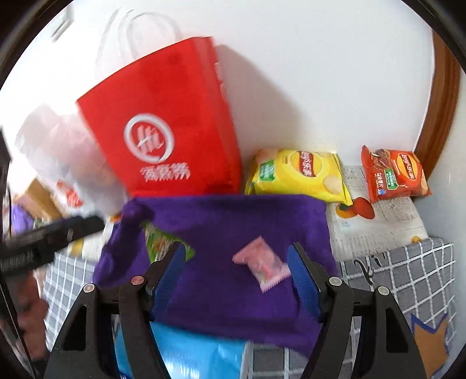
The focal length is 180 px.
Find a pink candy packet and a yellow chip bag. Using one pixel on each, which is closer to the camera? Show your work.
Pink candy packet: pixel (262, 266), depth: about 21.1 cm
Yellow chip bag: pixel (297, 175), depth: about 29.0 cm
Depths: 21.1 < 29.0
Closer to the camera: pink candy packet
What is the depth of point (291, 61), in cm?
21.7
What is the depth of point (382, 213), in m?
0.254
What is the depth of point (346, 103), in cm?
25.2
